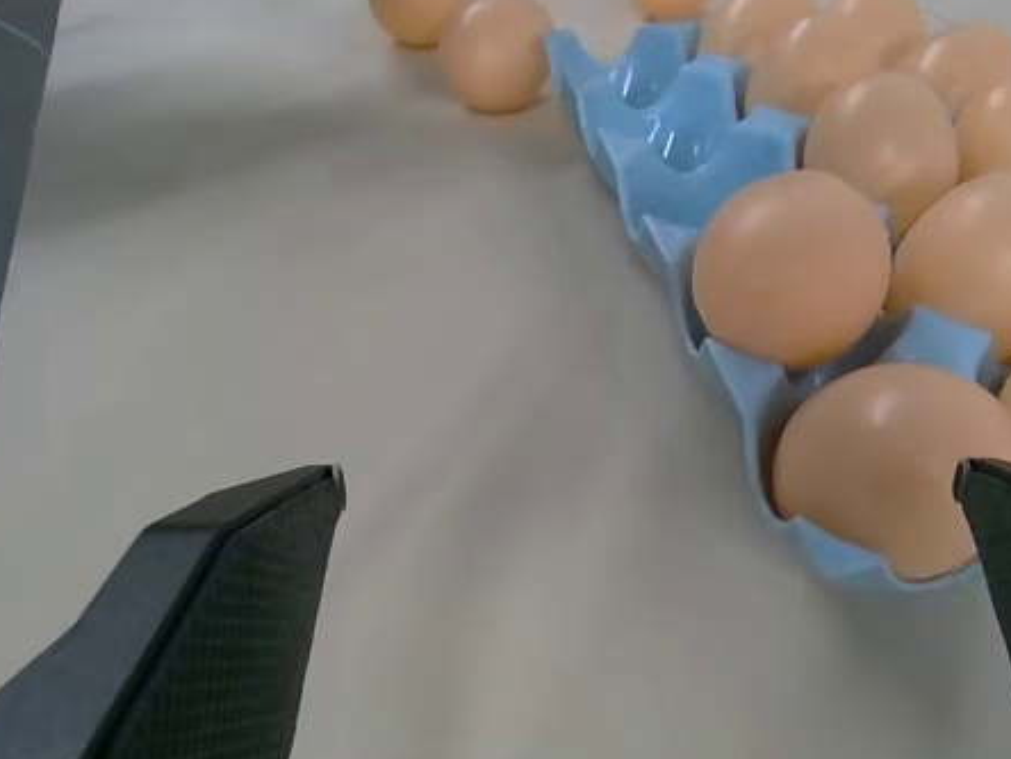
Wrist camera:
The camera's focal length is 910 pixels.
Let's figure out how wide the egg at (793, 258) is.
Options: 4.1 cm | 2.1 cm
4.1 cm
Along the viewing direction, how far away is the egg at (793, 258)?
Options: 18.7 cm | 11.1 cm
18.7 cm
